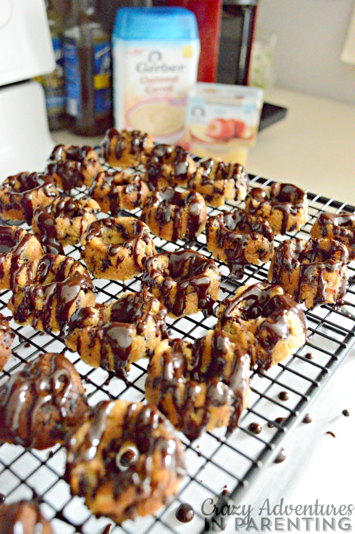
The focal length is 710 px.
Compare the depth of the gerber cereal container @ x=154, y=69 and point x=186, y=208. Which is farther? The gerber cereal container @ x=154, y=69
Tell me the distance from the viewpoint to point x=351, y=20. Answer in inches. 44 inches
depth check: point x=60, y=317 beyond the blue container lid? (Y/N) N
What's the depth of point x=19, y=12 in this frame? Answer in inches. 33 inches
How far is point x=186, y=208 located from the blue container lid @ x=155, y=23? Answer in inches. 11 inches
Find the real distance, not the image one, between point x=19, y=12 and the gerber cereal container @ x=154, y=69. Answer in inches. 7 inches
